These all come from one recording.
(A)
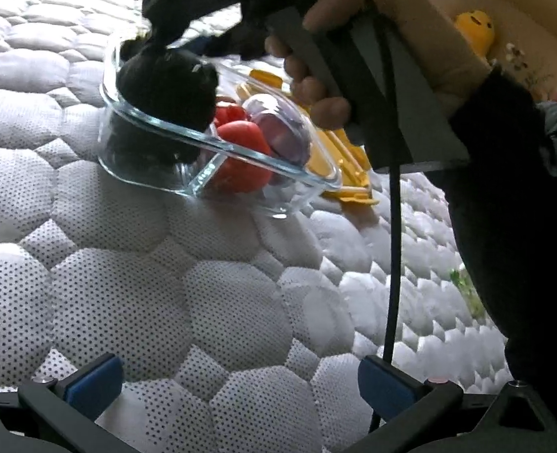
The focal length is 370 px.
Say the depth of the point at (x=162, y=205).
Roughly 22.6 cm from the viewpoint.
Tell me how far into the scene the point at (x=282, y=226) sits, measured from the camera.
I'd estimate 29.6 cm.
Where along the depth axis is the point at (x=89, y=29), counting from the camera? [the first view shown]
The point at (x=89, y=29) sits about 32.2 cm away.
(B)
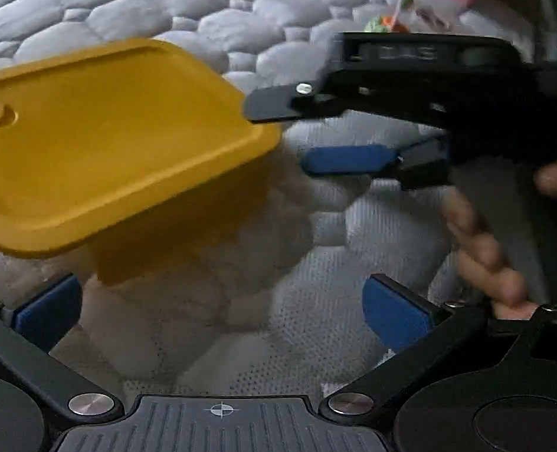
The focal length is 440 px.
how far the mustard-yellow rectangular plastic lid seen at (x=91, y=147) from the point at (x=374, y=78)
My estimate is 14.5 cm.
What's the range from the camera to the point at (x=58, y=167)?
Close to 19.6 cm.
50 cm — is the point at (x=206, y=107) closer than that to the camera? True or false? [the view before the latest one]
True.
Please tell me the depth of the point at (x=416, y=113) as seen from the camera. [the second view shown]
17.6 cm from the camera.
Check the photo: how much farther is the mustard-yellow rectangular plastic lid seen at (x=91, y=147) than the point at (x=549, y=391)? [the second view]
That's about 15.0 cm.
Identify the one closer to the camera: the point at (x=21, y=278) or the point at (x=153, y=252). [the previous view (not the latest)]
Going with the point at (x=21, y=278).
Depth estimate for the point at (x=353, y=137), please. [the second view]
Roughly 30.8 cm from the viewpoint.
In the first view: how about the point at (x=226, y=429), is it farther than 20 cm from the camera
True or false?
False.
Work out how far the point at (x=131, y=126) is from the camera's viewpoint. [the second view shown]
23.2 cm or so.
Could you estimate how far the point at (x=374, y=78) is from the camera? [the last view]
Roughly 16.5 cm from the viewpoint.
